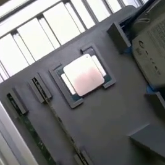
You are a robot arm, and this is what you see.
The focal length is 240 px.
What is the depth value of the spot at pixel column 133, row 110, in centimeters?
31.8 cm

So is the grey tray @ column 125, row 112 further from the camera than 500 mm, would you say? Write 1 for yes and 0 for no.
0

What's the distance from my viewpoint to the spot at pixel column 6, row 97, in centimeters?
28.0 cm

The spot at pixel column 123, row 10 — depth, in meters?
0.329 m

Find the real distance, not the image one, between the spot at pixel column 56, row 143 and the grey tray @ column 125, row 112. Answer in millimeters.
97 mm

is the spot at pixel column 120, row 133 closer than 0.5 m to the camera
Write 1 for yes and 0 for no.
1

